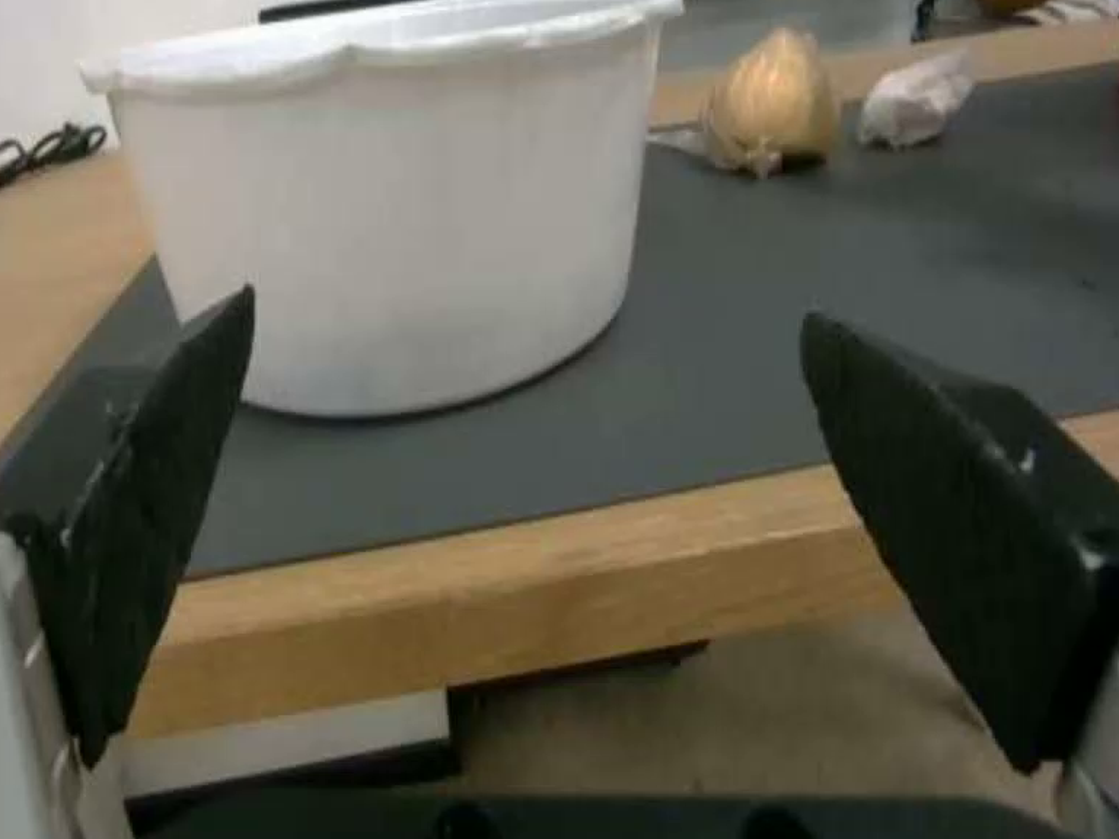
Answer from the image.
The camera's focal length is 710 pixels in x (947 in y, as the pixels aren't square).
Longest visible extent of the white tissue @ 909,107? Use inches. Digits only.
2.9
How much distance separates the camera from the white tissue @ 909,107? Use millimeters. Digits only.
428
